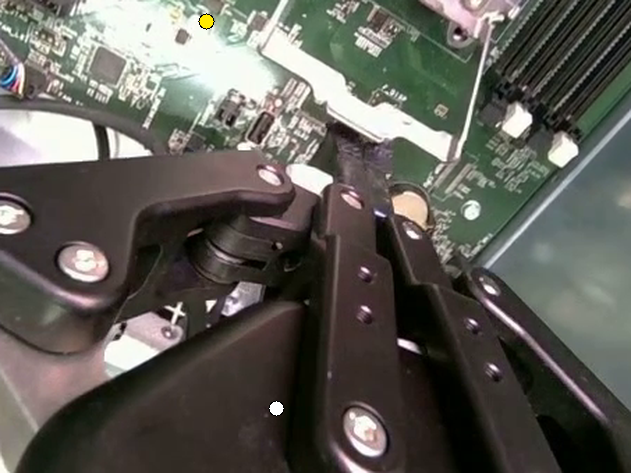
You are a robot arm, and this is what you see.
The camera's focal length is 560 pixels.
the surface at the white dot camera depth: 2.8 in
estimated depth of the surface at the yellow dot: 7.2 in
